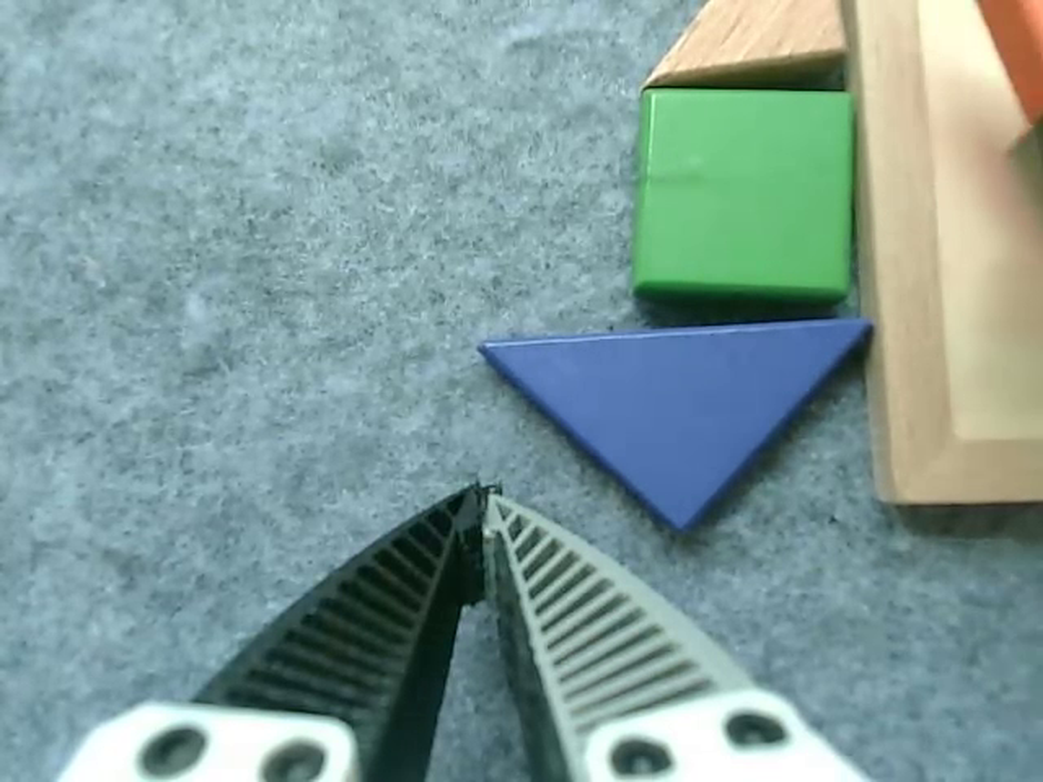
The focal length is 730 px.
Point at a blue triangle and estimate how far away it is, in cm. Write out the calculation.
Position in the image: (685, 408)
Endpoints: (674, 330), (687, 527)
Size in the image = sqrt((687 - 674)^2 + (527 - 330)^2) = 197 px
True size ≈ 3.1 cm
Distance = focal length * true size / size in the image = 730 * 3.1 / 197 = 11.5 cm
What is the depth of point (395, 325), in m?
0.131
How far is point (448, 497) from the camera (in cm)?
11.9
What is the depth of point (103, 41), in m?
0.137
